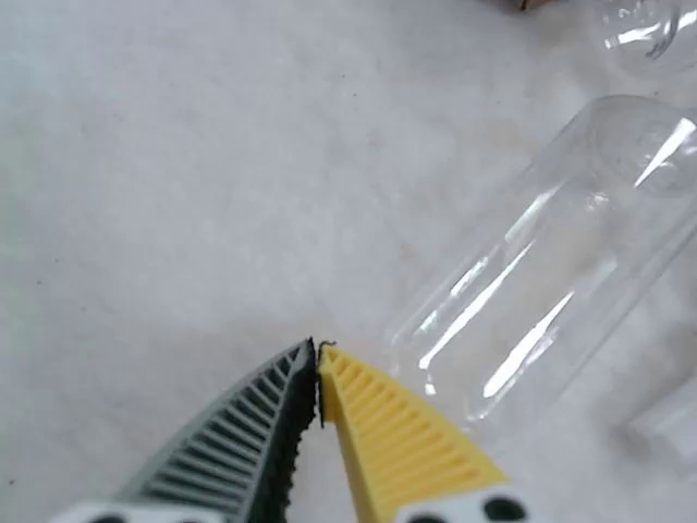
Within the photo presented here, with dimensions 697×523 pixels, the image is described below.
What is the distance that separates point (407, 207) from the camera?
147 mm

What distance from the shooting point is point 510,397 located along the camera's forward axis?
0.449ft

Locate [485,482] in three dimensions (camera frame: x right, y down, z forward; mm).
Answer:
(22, 37, 83)

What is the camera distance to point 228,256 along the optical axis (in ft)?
0.485

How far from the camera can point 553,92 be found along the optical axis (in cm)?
15.1

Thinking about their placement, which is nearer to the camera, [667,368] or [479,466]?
[479,466]

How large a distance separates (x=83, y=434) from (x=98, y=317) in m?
0.033

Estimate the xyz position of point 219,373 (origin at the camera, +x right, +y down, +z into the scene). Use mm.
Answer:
(-38, 32, 142)

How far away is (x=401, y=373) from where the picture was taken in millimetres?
140

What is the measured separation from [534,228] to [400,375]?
58 millimetres

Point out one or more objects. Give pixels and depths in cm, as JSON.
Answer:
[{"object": "bottle", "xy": [566, 272], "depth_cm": 14.2}]

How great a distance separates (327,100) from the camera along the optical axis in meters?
0.154

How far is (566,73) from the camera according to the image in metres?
0.152

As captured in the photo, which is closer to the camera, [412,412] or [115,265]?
[412,412]

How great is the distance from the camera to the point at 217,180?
15.2 cm

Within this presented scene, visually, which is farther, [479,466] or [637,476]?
[637,476]

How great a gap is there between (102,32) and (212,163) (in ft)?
0.198

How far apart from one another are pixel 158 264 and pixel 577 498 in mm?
135
